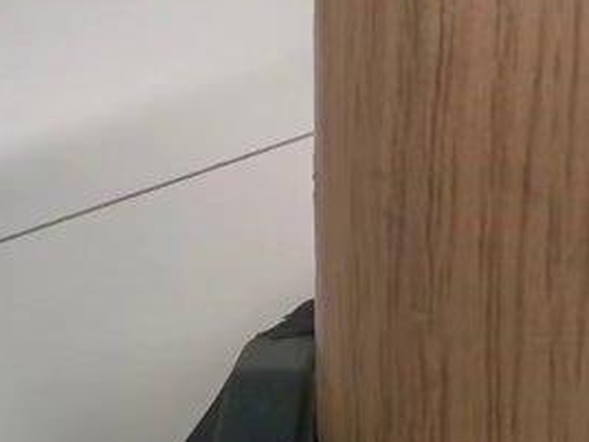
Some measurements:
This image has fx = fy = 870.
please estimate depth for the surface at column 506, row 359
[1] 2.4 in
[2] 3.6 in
1
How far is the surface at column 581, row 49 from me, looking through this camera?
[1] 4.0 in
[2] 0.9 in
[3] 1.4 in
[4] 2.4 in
4
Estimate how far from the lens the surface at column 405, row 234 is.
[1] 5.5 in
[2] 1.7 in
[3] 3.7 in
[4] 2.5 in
4
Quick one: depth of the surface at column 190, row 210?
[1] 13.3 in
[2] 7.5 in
1
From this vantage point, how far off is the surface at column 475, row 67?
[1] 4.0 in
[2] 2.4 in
2
